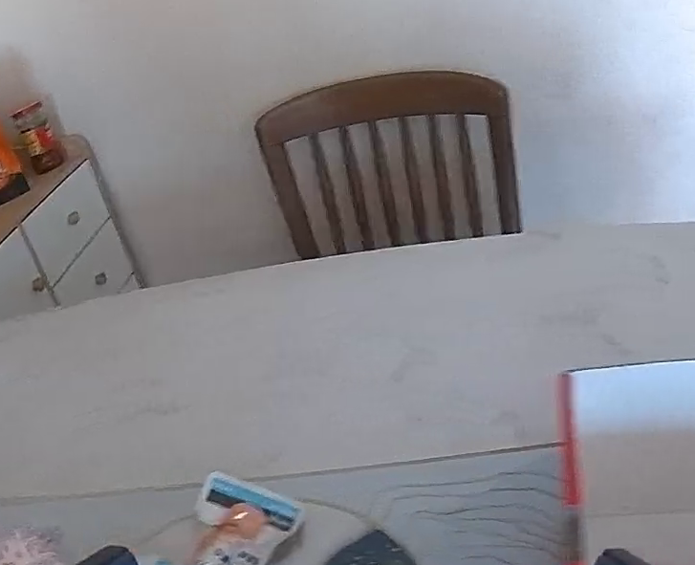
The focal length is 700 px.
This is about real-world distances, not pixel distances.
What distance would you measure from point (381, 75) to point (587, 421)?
99.6 cm

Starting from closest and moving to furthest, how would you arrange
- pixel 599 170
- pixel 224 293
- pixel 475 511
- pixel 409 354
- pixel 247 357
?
1. pixel 475 511
2. pixel 409 354
3. pixel 247 357
4. pixel 224 293
5. pixel 599 170

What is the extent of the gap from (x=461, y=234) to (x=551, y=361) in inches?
32.76

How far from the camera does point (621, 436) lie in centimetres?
34.6

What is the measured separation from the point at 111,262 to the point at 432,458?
43.98 inches

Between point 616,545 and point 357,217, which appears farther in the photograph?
point 357,217

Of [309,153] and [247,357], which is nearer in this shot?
[247,357]

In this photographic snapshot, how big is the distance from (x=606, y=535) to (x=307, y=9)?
1094 mm

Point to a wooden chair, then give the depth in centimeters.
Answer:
(393, 167), 132.8 centimeters

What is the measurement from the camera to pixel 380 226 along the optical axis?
1381 mm

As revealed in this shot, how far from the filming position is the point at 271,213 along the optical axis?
4.723 ft

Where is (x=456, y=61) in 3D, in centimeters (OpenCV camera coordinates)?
(19.3, -40.5, 125.1)

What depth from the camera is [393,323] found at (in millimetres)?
612

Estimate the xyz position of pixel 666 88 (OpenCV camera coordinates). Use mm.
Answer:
(590, -383, 1221)

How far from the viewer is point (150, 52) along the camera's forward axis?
4.223ft

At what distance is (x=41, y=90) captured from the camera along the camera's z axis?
1.34 m

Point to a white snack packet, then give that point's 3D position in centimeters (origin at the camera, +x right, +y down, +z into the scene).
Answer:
(229, 558), at (-7.3, 16.6, 40.8)

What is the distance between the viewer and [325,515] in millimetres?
439

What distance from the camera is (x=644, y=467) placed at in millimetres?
353

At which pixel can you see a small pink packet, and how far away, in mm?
[17, 554], 407 mm
